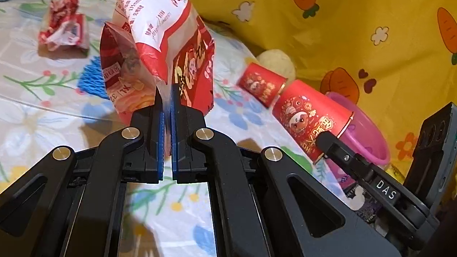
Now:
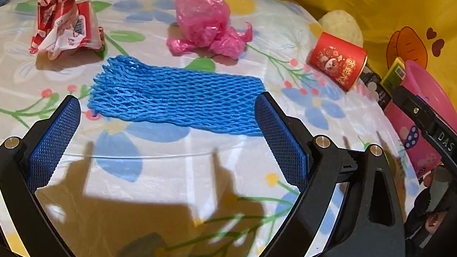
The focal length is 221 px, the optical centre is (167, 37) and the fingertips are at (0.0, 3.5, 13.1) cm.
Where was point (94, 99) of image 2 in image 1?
[83, 81]
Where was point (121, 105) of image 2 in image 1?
[101, 87]
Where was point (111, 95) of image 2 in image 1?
[94, 80]
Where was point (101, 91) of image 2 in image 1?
[88, 76]
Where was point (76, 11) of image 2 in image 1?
[75, 19]
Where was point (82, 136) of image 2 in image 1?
[73, 103]
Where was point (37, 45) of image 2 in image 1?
[46, 37]
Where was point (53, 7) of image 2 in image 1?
[62, 13]
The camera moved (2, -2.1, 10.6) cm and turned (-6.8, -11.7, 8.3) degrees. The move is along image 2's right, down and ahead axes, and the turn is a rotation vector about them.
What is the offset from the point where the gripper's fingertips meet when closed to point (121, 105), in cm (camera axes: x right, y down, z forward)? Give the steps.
In image 1: (101, 87)
Lens distortion: small
With the camera's turn undone = (101, 87) rotated by (6.8, 11.7, -8.3) degrees = (154, 64)
Disparity in y = 64 - 105 = -41 px
Pixels from centre = 64 - 37 = 27 px
Depth = (focal length × move down - pixels from centre × move ahead) / disparity = (221 × (-2.1) - 27 × 10.6) / (-41) = (-464.1 - 286.2) / (-41) = -750.3 / (-41) = 18.3 cm
Right of the camera ≈ -4.0 cm
Down from the camera ≈ 6.0 cm
Offset = (right, down, depth) - fingertips = (-4.0, 6.0, 18.3) - (0.0, 3.5, 13.1) = (-4.0, 2.5, 5.2) cm
Between the fingers? no
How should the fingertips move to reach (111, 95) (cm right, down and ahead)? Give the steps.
In image 1: (94, 80)
Lens distortion: small
With the camera's turn undone = (94, 80) rotated by (6.8, 11.7, -8.3) degrees = (147, 58)
Disparity in y = 58 - 95 = -37 px
Pixels from centre = 58 - 37 = 21 px
Depth = (focal length × move down - pixels from centre × move ahead) / disparity = (221 × (-2.1) - 21 × 10.6) / (-37) = (-464.1 - 222.6) / (-37) = -686.7 / (-37) = 18.6 cm
Right of the camera ≈ -4.9 cm
Down from the camera ≈ 5.2 cm
Offset = (right, down, depth) - fingertips = (-4.9, 5.2, 18.6) - (0.0, 3.5, 13.1) = (-4.9, 1.7, 5.5) cm
Between the fingers? no
